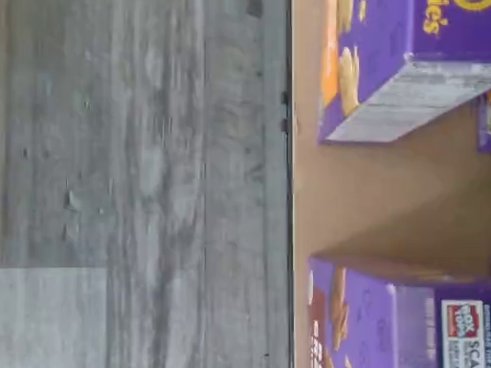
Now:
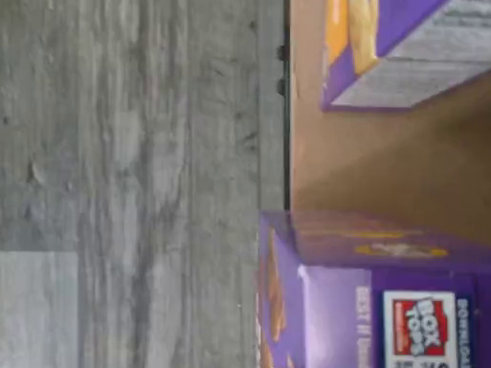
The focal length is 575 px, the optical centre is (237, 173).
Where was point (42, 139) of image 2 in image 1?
[78, 170]
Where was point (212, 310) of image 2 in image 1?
[223, 320]
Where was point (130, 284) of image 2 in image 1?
[152, 296]
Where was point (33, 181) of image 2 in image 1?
[70, 206]
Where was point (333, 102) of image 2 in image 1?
[327, 137]
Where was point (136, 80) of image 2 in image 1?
[159, 120]
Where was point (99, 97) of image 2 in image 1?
[127, 135]
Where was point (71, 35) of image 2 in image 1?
[104, 83]
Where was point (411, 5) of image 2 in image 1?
[380, 68]
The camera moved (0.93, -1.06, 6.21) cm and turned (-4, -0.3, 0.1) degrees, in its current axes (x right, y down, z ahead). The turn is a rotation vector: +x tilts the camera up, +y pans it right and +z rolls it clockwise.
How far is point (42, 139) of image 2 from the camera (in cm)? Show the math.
Match in image 1: (78, 170)
Lens distortion: small
With the camera's turn undone = (78, 170) rotated by (4, 0.3, -0.1) degrees = (81, 130)
Parallax in x = 81 - 42 = 39 px
Pixels from centre = 81 - 237 = -156 px
Depth = (focal length * move right - pixels from centre * move ahead) / parallax = (575 * 0.93 - (-156) * 6.21) / 39 = (534.75 - (-968.76)) / 39 = 1503.51 / 39 = 38.6 cm
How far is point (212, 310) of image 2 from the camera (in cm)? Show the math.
Match in image 1: (223, 320)
Lens distortion: small
With the camera's turn undone = (223, 320) rotated by (4, 0.3, -0.1) degrees = (226, 278)
Parallax in y = 278 - 310 = -32 px
Pixels from centre = 278 - 173 = 105 px
Depth = (focal length * move down - pixels from centre * move ahead) / parallax = (575 * (-1.06) - 105 * 6.21) / (-32) = (-609.5 - 652.05) / (-32) = -1261.55 / (-32) = 39.4 cm
